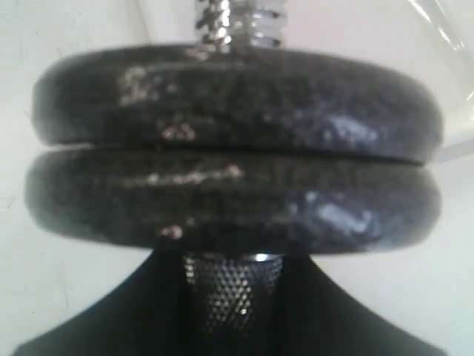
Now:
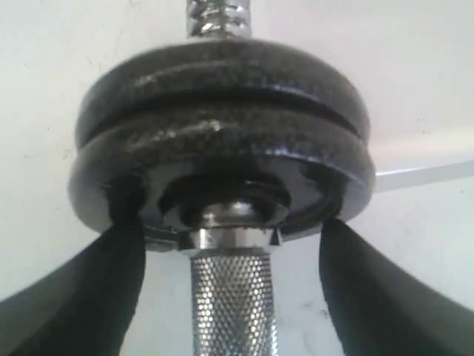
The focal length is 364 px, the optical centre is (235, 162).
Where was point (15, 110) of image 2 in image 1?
out of view
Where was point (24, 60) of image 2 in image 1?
out of view
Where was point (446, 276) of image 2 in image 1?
[360, 276]
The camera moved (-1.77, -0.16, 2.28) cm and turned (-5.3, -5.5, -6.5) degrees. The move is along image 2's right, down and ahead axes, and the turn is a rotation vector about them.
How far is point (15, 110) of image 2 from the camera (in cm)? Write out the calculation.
Match in image 1: out of view, so can't triangulate
Estimated depth ≈ 16.5 cm
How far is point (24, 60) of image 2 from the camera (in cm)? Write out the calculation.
Match in image 1: out of view, so can't triangulate
Estimated depth ≈ 17.3 cm
